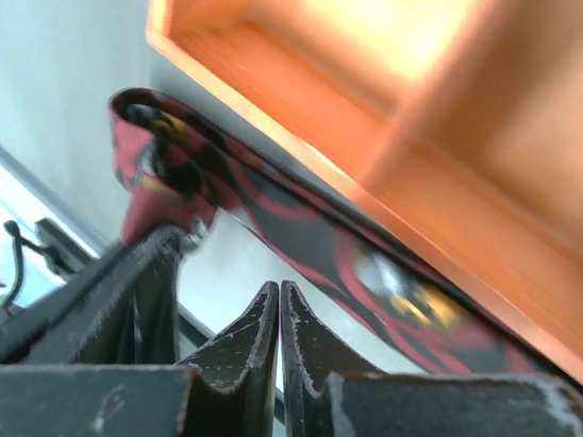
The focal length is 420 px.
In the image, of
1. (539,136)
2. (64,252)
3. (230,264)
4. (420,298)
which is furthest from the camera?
(64,252)

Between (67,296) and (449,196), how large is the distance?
14.6 centimetres

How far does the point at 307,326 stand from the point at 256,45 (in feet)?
0.351

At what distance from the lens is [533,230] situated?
0.451ft

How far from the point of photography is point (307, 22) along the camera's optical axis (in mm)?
156

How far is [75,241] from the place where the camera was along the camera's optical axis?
0.406 m

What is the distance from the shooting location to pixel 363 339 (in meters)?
0.227

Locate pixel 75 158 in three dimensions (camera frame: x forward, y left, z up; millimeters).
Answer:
(325, 169, 46)

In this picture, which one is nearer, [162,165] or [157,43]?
[157,43]

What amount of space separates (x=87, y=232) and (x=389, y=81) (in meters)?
0.325

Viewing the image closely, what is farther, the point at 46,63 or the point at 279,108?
the point at 46,63

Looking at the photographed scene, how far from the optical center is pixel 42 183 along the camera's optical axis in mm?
387

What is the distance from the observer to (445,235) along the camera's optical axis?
0.392 feet

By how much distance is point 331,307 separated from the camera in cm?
23.0

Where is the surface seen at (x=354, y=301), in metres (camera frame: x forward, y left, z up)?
(0.197, -0.030, -0.039)

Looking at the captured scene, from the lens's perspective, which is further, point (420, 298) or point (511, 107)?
point (420, 298)

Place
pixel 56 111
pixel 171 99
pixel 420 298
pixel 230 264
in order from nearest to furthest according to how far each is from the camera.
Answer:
pixel 420 298
pixel 171 99
pixel 230 264
pixel 56 111

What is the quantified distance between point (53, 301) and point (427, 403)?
0.166m

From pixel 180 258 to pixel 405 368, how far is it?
13.0 cm

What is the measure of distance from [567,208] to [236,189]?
13.9cm

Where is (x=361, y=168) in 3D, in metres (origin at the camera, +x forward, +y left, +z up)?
(0.126, -0.021, 0.015)

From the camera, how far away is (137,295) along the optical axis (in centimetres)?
17.0

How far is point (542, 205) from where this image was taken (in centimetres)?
13.8
